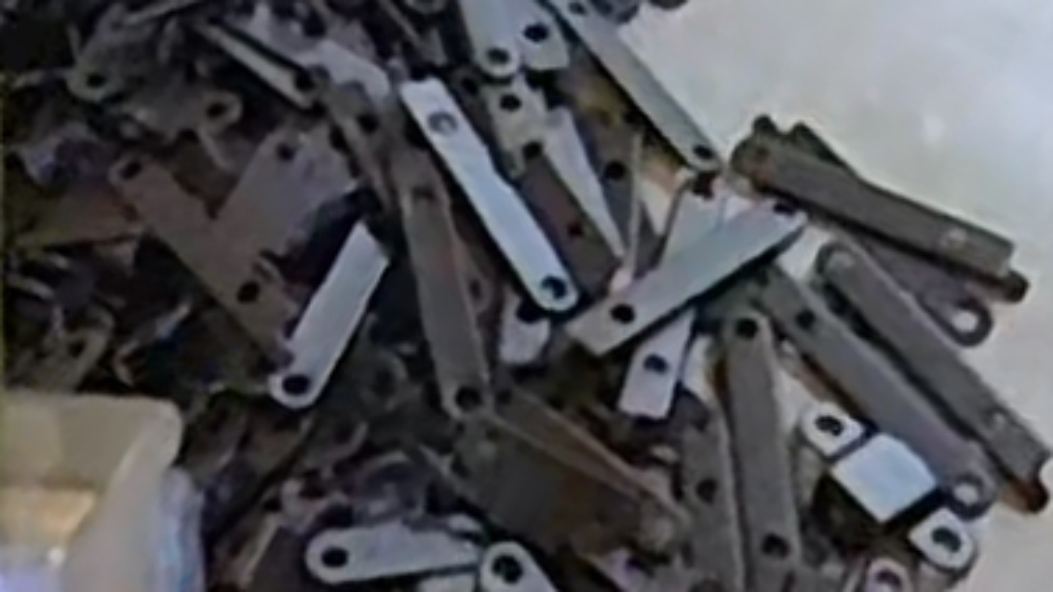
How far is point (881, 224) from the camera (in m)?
0.359
